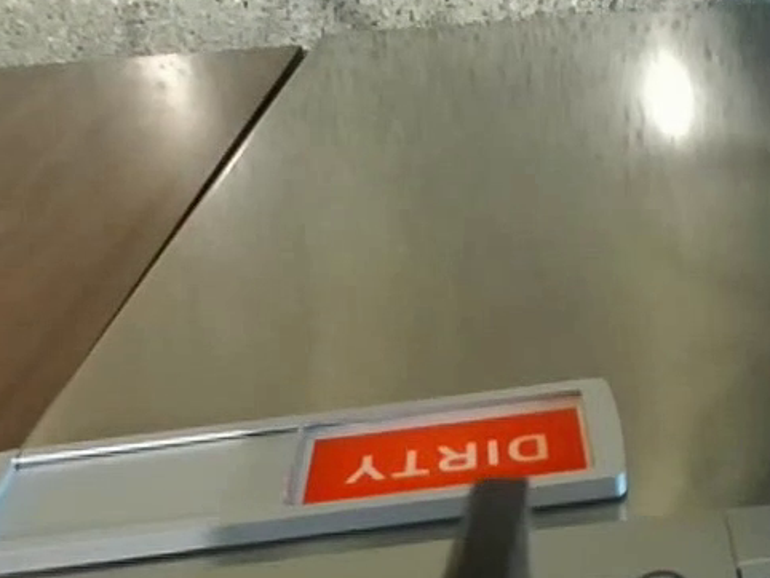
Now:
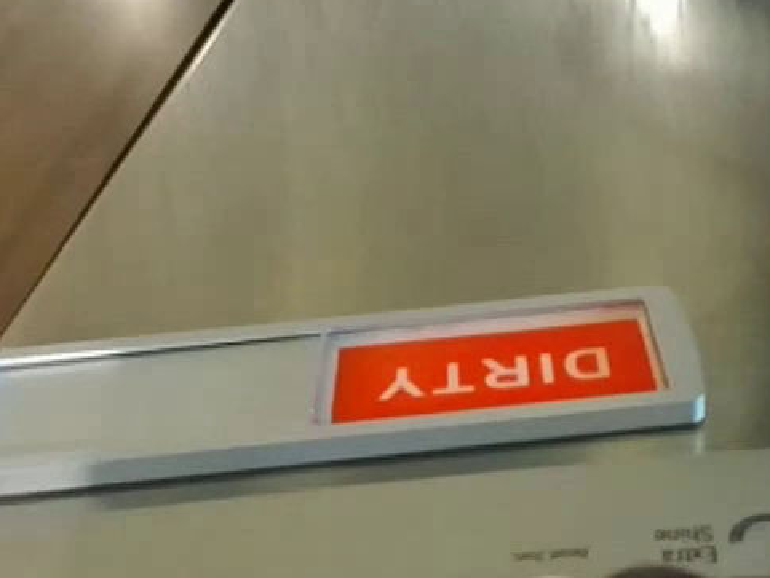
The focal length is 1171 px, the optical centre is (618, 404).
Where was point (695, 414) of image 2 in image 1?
[618, 488]
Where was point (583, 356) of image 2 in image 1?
[525, 442]
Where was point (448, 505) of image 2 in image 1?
[394, 569]
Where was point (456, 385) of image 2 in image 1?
[412, 469]
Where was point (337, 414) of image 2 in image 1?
[308, 496]
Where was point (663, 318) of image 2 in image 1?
[597, 406]
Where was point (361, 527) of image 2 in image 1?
out of view
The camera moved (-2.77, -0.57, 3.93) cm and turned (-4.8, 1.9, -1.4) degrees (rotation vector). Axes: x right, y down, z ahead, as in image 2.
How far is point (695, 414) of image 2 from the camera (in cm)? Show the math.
Match in image 1: (618, 488)
Lens distortion: small
Corrected for the turn = (618, 488) rotated by (4.8, -1.9, 1.4) degrees = (578, 389)
Parallax in x = 578 - 695 = -117 px
Pixels from centre = 578 - 618 = -40 px
Depth = (focal length * move right - pixels from centre * move ahead) / parallax = (1171 * (-2.77) - (-40) * 3.93) / (-117) = (-3243.67 - (-157.2)) / (-117) = -3086.47 / (-117) = 26.4 cm
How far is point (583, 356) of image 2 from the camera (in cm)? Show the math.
Match in image 1: (525, 442)
Lens distortion: small
Corrected for the turn = (525, 442) rotated by (4.8, -1.9, 1.4) degrees = (486, 341)
Parallax in x = 486 - 583 = -97 px
Pixels from centre = 486 - 618 = -132 px
Depth = (focal length * move right - pixels from centre * move ahead) / parallax = (1171 * (-2.77) - (-132) * 3.93) / (-97) = (-3243.67 - (-518.76)) / (-97) = -2724.91 / (-97) = 28.1 cm
